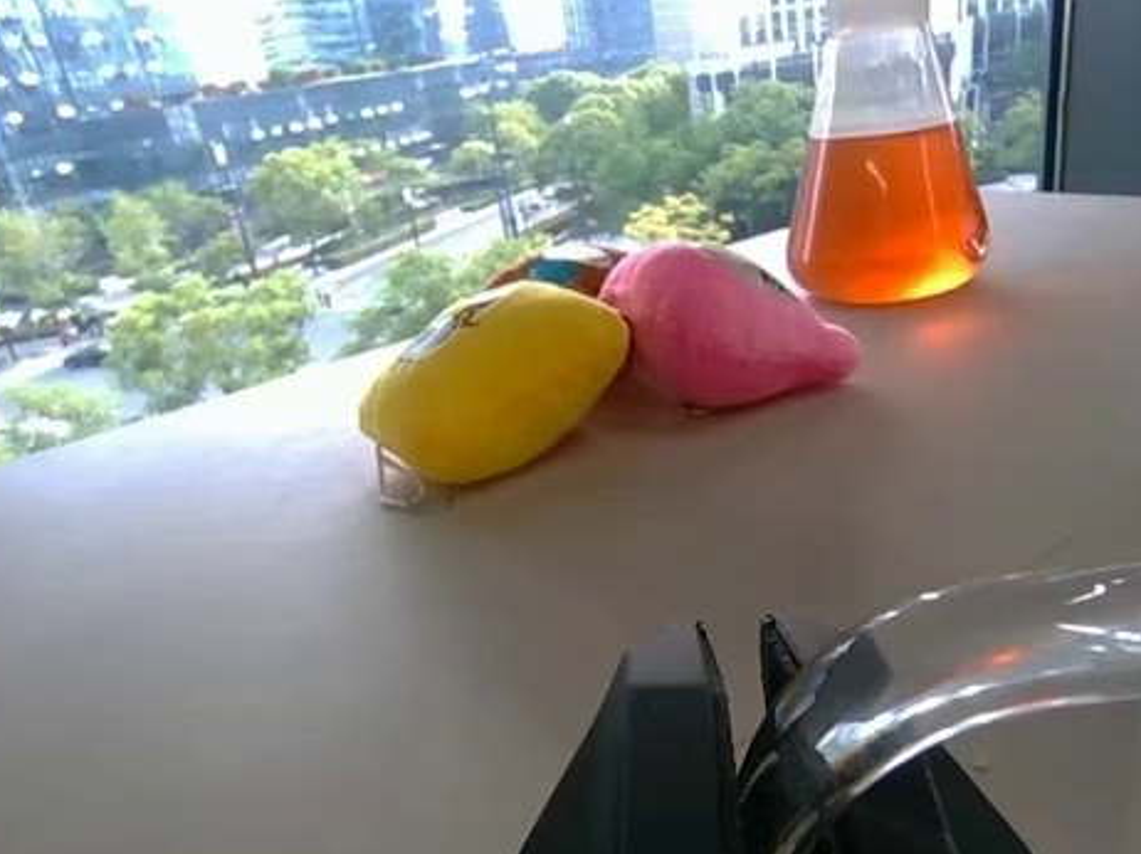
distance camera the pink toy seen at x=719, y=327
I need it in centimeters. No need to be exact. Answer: 36 cm
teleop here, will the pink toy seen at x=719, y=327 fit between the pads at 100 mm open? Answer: yes
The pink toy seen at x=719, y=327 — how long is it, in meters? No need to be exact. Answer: 0.08 m
